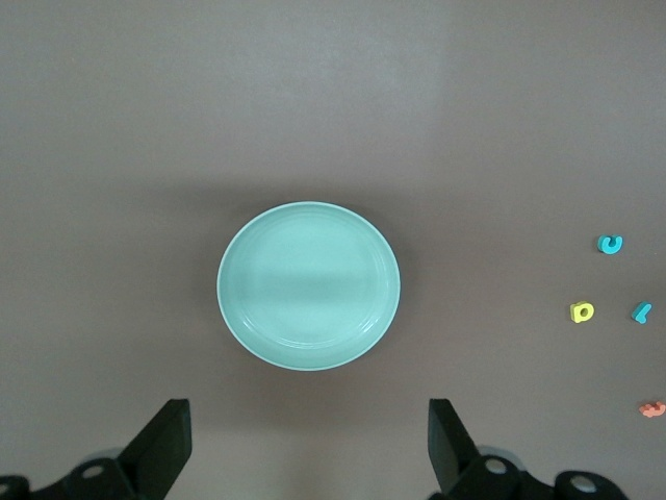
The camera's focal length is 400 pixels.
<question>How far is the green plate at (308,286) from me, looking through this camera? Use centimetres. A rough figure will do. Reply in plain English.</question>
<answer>46 centimetres from the camera.</answer>
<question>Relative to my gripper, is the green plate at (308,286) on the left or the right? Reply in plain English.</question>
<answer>Going by the photo, left.</answer>
